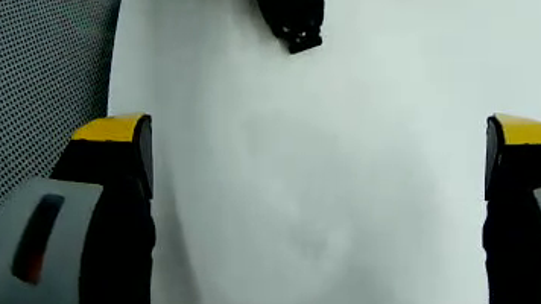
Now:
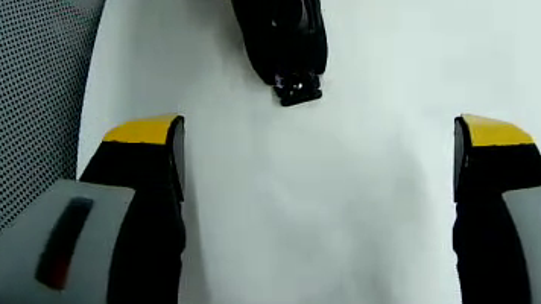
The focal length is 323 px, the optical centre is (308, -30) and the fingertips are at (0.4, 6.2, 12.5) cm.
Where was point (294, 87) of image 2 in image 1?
[299, 35]
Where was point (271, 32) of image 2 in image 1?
out of view
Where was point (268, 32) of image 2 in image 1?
out of view
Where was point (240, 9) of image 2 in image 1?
out of view
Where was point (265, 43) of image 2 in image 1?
out of view
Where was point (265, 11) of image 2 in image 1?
out of view
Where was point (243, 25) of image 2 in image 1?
out of view
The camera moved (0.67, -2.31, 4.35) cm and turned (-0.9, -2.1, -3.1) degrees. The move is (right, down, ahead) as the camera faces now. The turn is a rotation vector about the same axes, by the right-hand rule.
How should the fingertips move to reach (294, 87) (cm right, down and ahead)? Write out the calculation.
Same point in image 1: (299, 35)
Lens distortion: small
Without the rotation = (299, 35) rotated by (0.9, 2.1, 3.1) degrees = (307, 29)
Disparity in y = 29 − 87 = -58 px
Pixels from centre = 29 − (-30) = 59 px
Depth = (focal length × move down − pixels from centre × move ahead) ÷ disparity = (323 × (-2.31) − 59 × 4.35) ÷ (-58) = (-746.13 − 256.65) ÷ (-58) = -1002.78 ÷ (-58) = 17.3 cm
Right of the camera ≈ -0.8 cm
Down from the camera ≈ 6.5 cm
Offset = (right, down, depth) − fingertips = (-0.8, 6.5, 17.3) − (0.4, 6.2, 12.5) = (-1.2, 0.3, 4.8) cm
Would closing now pinch that exact spot? no
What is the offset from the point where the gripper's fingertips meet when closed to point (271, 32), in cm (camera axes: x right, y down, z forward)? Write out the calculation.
Same point in image 1: out of view, so can't triangulate
Depth ≈ 15.5 cm
Right of the camera = (x − centre x) × depth ÷ focal length = (271 − 308) × 15.5 ÷ 323 = -1.8 cm
Down from the camera = (y − centre y) × depth ÷ focal length = (32 − (-30)) × 15.5 ÷ 323 = 3.0 cm
Offset = (right, down, depth) − fingertips = (-1.8, 3.0, 15.5) − (0.4, 6.2, 12.5) = (-2.2, -3.2, 3.0) cm
Would closing now pinch that exact spot? no
